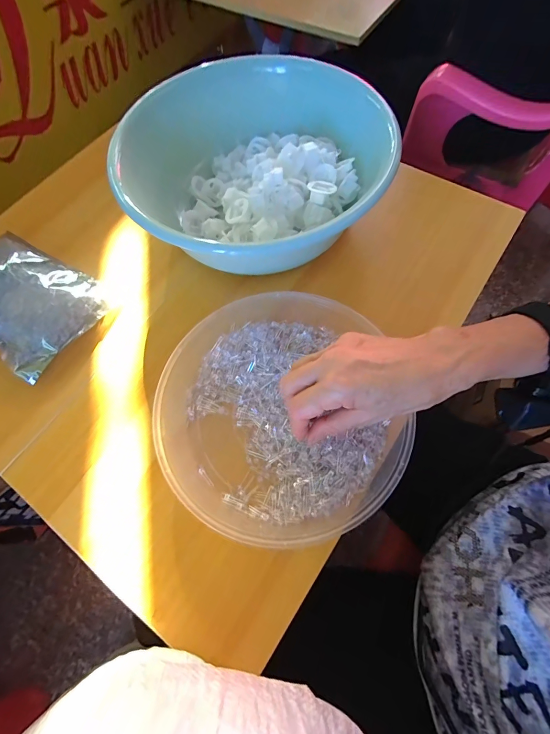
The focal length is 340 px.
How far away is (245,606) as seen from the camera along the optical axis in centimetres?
28.5

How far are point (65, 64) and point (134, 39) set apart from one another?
7.61 inches

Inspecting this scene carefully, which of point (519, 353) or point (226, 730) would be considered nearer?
point (226, 730)

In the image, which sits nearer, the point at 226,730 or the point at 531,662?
the point at 226,730

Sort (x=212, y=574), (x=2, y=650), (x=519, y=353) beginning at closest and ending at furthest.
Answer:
(x=519, y=353)
(x=212, y=574)
(x=2, y=650)

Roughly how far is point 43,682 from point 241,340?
84.5cm

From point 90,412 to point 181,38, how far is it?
1.06 m

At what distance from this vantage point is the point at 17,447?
339mm

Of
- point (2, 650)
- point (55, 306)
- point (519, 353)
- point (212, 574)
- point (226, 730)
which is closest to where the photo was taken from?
point (226, 730)

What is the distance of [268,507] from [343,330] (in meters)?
0.19

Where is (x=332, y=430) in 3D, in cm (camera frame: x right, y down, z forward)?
(4.8, 5.3, 27.8)

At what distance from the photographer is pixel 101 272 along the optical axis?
40.4 cm

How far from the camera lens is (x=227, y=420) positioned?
336 mm

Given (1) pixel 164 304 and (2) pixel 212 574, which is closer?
(2) pixel 212 574

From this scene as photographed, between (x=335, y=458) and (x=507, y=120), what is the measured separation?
676mm

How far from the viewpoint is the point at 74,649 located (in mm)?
710

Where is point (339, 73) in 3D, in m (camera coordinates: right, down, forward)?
(0.076, -0.346, 0.396)

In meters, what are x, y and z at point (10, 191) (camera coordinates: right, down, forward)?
(-0.595, -0.396, 0.756)

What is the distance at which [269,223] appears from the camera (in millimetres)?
374

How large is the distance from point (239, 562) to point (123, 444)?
0.516 feet

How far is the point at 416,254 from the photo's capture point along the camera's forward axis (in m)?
0.41

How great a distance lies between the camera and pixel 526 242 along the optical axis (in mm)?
1014

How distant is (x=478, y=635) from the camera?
0.29 m
